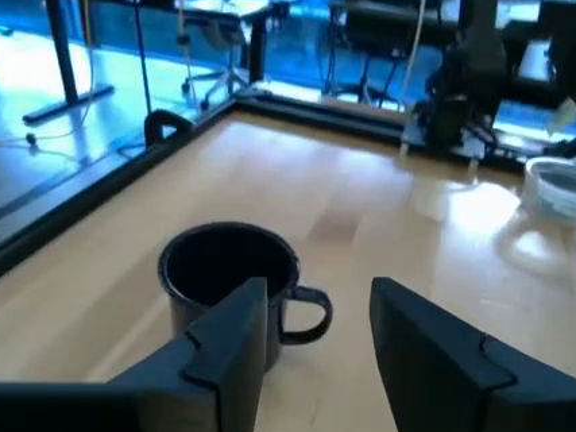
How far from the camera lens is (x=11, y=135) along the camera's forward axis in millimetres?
2363

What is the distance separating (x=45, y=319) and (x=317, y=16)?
3.138 m

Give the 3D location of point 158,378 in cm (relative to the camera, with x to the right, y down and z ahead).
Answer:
(-1.8, 2.2, 5.8)

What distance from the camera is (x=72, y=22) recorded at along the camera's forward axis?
3.197 meters

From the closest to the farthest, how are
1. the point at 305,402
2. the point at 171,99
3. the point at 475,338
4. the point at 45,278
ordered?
the point at 475,338 → the point at 305,402 → the point at 45,278 → the point at 171,99

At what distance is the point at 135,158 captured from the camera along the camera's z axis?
580mm

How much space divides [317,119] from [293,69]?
105.78 inches

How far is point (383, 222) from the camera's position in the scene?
54.8 centimetres

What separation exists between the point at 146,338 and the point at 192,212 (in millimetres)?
194

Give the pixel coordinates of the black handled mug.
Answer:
(234, 277)

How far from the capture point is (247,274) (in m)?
0.369

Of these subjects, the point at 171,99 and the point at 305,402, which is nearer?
the point at 305,402

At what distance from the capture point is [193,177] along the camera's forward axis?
0.590 m

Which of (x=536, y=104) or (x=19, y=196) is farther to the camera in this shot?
(x=19, y=196)

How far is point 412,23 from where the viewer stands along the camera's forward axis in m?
0.956

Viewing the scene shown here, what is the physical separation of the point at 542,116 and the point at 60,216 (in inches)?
37.28

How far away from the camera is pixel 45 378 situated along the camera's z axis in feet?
1.037

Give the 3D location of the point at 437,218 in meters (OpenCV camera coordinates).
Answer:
(0.190, 0.003, 0.567)
